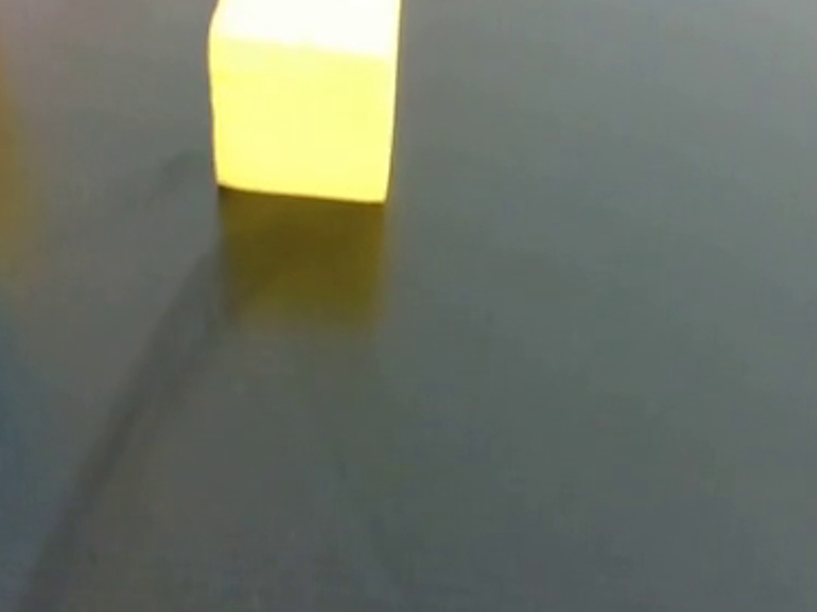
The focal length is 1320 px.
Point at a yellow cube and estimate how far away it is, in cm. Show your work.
Position in the image: (304, 38)
Edge pixels: (208, 72), (394, 87)
Apparent size = √((394 − 208)² + (87 − 72)²) = 187 px
True size ≈ 3.3 cm
Depth = focal length × true size / apparent size = 1320 × 3.3 / 187 = 23.3 cm
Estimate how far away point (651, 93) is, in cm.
30.3
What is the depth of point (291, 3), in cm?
24.5
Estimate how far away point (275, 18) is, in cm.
24.0
